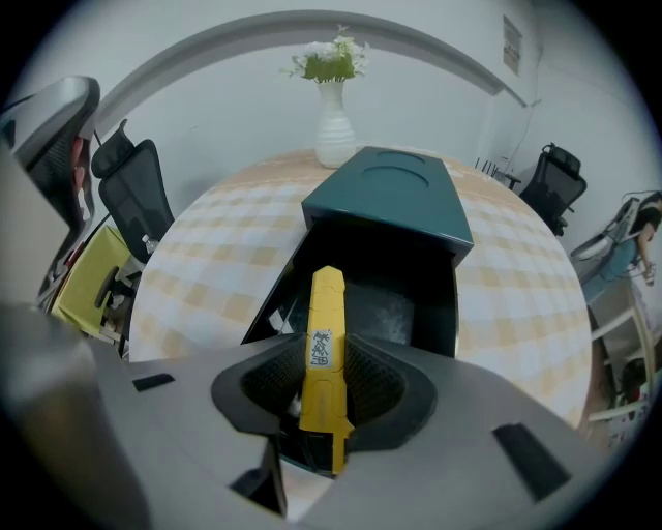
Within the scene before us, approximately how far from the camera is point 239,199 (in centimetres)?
30.6

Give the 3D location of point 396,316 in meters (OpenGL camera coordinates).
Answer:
(0.065, -0.054, -0.138)

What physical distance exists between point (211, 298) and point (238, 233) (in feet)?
0.37

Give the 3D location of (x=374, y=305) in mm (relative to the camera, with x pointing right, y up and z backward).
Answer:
(46, -45, -147)

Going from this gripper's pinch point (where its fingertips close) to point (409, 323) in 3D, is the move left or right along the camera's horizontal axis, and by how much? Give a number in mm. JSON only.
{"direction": "right", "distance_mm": 83}

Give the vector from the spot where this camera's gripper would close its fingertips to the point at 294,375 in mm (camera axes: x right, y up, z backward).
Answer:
(-15, -20, 22)

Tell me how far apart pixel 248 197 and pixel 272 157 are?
333 millimetres

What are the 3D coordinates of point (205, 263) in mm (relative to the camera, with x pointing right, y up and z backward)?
(-179, -5, -192)

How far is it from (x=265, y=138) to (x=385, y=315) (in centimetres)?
114.0

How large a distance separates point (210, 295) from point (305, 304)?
120 millimetres

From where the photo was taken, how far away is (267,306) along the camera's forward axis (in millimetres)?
106

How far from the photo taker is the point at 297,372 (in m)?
0.09

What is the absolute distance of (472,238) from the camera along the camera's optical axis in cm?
9.5

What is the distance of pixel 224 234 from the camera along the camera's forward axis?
0.752 feet

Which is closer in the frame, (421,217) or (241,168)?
(421,217)

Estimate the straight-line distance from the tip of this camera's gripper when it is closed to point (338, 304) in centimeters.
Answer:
2.5

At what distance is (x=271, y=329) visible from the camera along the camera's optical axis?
0.385ft

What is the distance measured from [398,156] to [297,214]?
0.636ft

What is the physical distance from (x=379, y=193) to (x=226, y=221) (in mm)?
265

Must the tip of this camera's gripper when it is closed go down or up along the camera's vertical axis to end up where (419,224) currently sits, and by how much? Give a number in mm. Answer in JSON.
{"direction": "up", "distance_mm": 81}

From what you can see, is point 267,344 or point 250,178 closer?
point 267,344

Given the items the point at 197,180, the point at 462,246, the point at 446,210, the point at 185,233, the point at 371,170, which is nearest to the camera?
the point at 462,246

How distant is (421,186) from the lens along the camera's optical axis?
0.15 m

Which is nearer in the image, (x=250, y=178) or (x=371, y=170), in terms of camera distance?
(x=371, y=170)

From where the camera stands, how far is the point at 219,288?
0.16 metres

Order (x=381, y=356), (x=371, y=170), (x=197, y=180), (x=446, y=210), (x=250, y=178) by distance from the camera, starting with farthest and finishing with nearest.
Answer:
1. (x=197, y=180)
2. (x=250, y=178)
3. (x=371, y=170)
4. (x=446, y=210)
5. (x=381, y=356)

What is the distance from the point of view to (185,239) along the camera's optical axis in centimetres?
23.7
